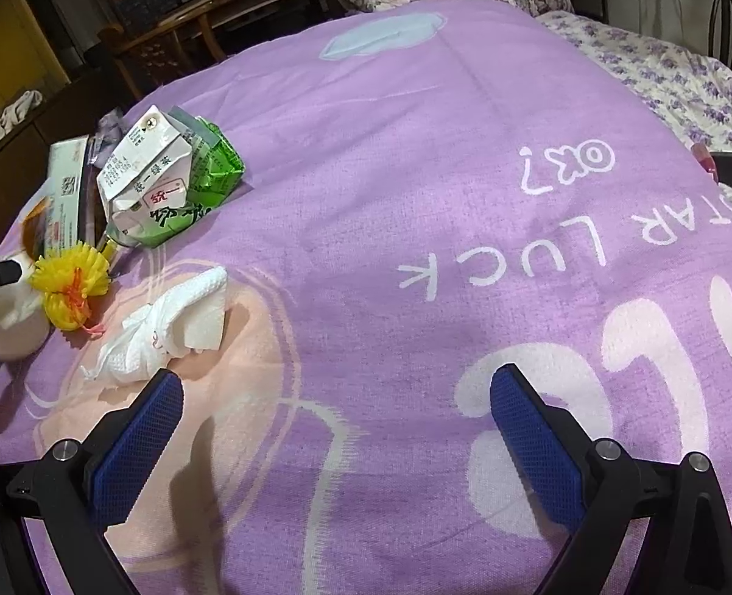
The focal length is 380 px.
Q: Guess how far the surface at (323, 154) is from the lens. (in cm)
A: Roughly 21.2 centimeters
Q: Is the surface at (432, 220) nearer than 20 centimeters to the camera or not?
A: Yes
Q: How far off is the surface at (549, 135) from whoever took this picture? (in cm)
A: Roughly 16.8 centimeters
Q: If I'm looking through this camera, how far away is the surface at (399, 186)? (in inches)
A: Roughly 6.8 inches
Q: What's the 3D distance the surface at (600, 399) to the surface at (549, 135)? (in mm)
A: Roughly 139 millimeters
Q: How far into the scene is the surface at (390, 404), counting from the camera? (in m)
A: Roughly 0.114 meters
